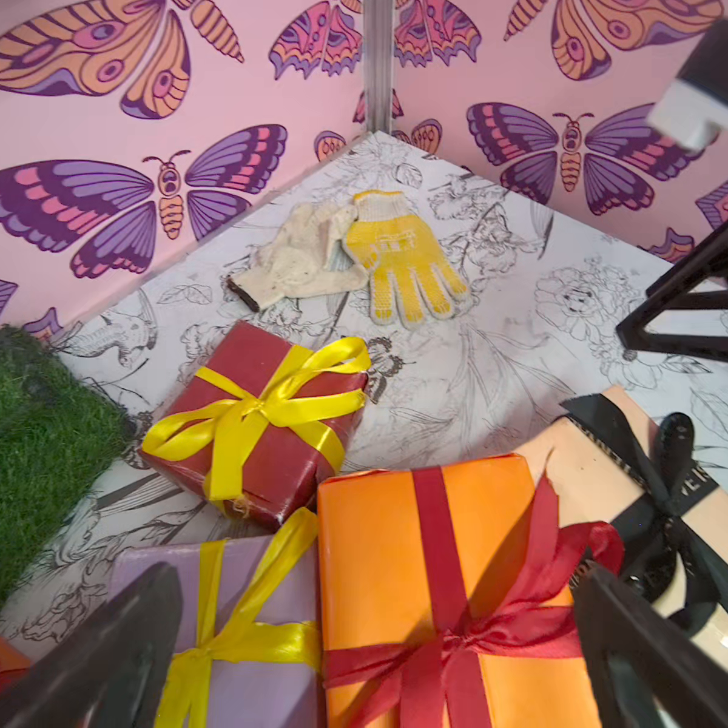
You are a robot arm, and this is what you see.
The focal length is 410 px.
[request] Sweeping your gaze from the left side of the picture, which of the black ribbon at <676, 483> or the yellow ribbon at <227, 423> would you notice later?
[reply] The black ribbon
[request] If the yellow ribbon at <227, 423> were pushed straight toward the black ribbon at <676, 483>, which way would it move from the camera's view, right or left?
[reply] Right
